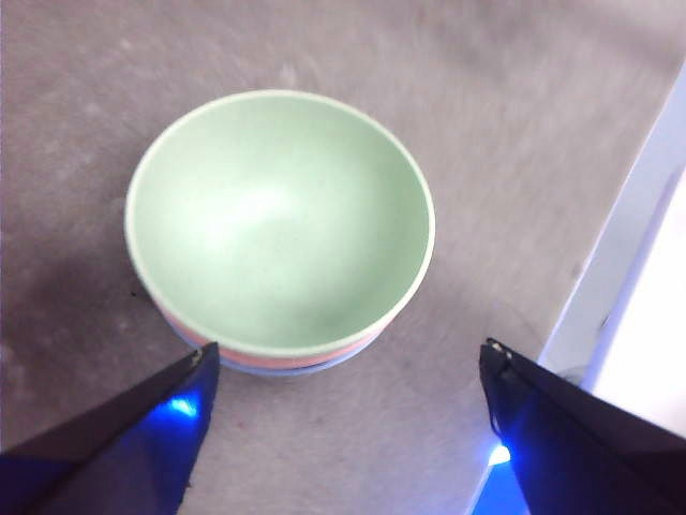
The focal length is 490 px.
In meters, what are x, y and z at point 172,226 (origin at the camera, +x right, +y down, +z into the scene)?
(-0.107, -0.019, 0.291)

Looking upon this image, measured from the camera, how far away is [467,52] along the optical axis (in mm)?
500

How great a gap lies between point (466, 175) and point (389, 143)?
145 mm

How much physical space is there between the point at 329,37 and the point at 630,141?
31.0 cm

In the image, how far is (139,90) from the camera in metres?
0.412

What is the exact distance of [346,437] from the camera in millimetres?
302

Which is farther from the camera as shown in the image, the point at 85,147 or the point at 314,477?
the point at 85,147

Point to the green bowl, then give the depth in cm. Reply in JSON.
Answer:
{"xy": [281, 220], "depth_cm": 34.9}

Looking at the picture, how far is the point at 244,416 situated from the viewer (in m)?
0.308

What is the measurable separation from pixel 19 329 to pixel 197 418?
0.283m

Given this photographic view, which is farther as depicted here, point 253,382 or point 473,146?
point 473,146

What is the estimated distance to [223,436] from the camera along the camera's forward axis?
30.1 cm

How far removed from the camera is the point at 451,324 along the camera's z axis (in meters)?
0.359

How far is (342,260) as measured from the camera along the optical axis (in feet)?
1.095

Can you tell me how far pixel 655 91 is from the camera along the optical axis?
51.9cm

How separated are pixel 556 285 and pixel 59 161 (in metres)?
0.393

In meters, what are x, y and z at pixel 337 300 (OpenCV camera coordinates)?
(-0.009, 0.029, 0.324)

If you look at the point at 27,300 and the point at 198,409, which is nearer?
the point at 198,409
